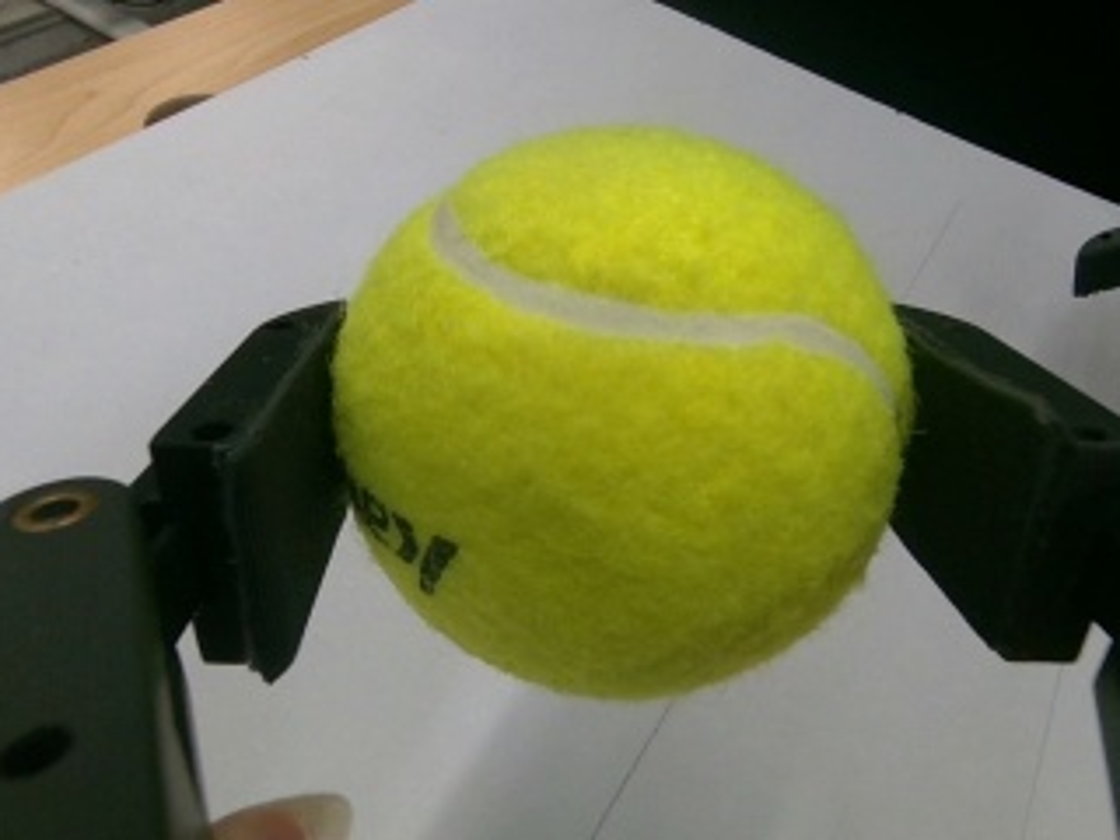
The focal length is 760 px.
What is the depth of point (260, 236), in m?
0.291
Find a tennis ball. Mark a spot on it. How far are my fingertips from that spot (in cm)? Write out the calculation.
Where the fingertips would meet: at (627, 433), depth ≈ 11.2 cm
Tennis ball: at (624, 369), depth ≈ 7.3 cm
Forward = object depth − fingertip depth = 7.3 − 11.2 = -3.9 cm
Right of the fingertips ≈ -0.4 cm
Down from the fingertips ≈ -0.7 cm
Distance = √(forward² + right² + down²) = √((-3.9)² + (-0.4)² + (-0.7)²) = 4.0 cm
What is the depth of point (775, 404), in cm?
7.4
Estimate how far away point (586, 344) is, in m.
0.073
